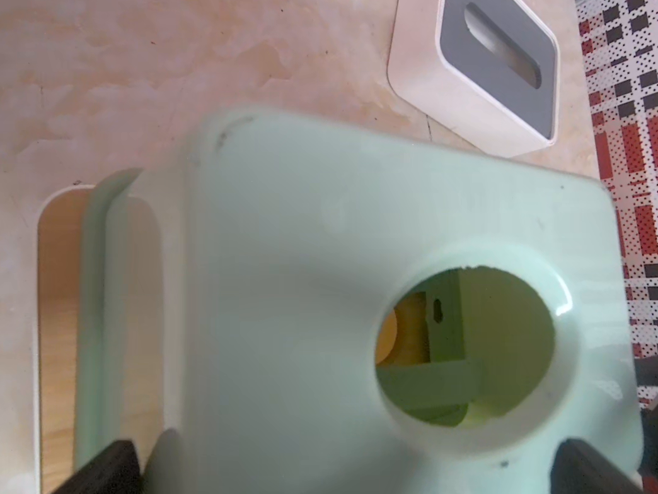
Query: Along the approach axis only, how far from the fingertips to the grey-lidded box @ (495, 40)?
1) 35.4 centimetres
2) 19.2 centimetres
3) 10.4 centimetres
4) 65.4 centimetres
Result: 1
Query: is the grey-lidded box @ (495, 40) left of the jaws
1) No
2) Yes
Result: 1
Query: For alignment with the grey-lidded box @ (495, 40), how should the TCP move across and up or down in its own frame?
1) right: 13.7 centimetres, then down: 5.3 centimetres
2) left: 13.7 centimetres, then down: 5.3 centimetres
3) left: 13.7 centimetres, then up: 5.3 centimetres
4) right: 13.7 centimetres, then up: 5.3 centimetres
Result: 4
